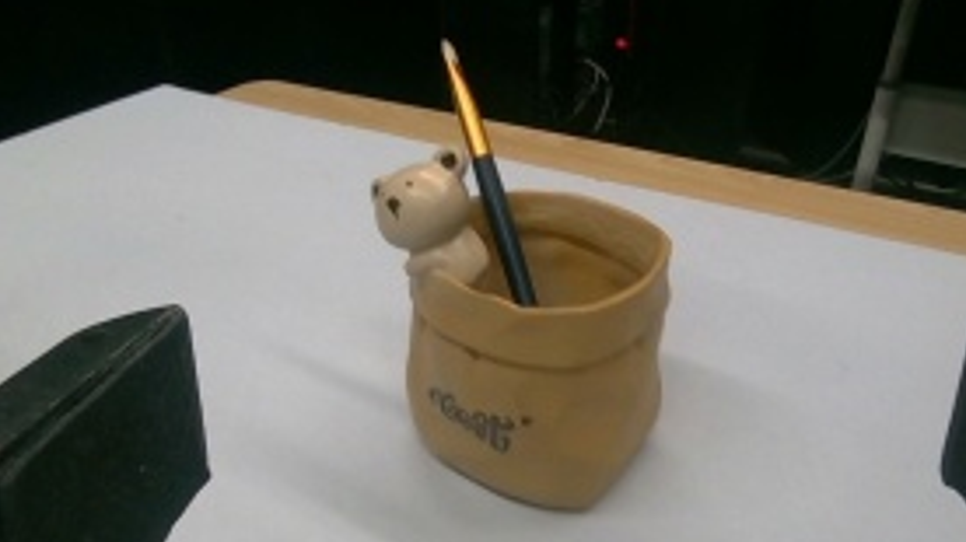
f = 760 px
Could you tell me the width of the tan sack-shaped pot near (533, 375) in centimeters? Just the number.

7.5

